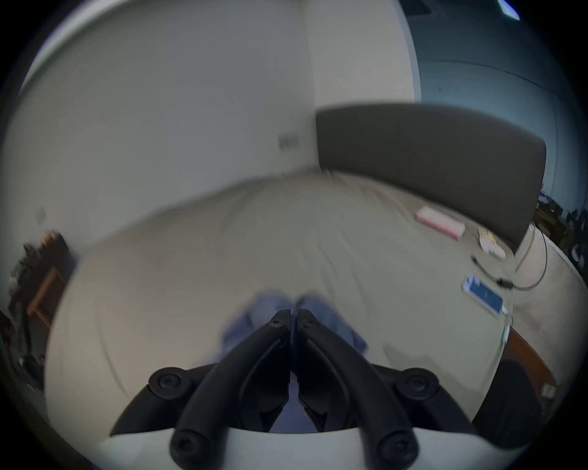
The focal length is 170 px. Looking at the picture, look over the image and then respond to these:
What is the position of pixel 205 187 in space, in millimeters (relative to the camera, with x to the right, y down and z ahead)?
(-587, -323, 1030)

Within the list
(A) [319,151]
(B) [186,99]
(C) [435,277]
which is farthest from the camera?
(A) [319,151]

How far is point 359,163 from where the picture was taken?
1.004 m

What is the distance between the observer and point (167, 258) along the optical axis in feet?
1.495

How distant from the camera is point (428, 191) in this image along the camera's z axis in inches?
26.26

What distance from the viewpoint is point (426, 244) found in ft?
1.373

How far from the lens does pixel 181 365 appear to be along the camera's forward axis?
20.8 cm

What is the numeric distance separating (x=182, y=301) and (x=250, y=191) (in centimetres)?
64.2

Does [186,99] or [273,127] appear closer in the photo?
[186,99]

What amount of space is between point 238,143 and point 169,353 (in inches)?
46.08

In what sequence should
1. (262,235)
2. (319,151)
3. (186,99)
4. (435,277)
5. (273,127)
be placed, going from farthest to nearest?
1. (319,151)
2. (273,127)
3. (186,99)
4. (262,235)
5. (435,277)

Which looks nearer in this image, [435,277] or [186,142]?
[435,277]

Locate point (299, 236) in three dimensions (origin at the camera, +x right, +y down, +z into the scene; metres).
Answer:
(0.016, 0.002, 0.498)

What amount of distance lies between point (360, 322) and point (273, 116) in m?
1.281

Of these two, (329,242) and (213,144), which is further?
(213,144)

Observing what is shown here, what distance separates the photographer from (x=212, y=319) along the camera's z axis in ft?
0.961

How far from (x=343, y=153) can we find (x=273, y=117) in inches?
21.94

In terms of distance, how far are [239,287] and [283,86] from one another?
131.5cm

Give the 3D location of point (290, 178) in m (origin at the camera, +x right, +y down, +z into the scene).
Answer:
(-0.020, -0.327, 0.953)

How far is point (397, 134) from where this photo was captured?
27.33 inches

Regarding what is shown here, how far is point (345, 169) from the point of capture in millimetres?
1128

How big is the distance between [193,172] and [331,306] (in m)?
1.125

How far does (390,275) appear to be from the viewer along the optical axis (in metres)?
0.351
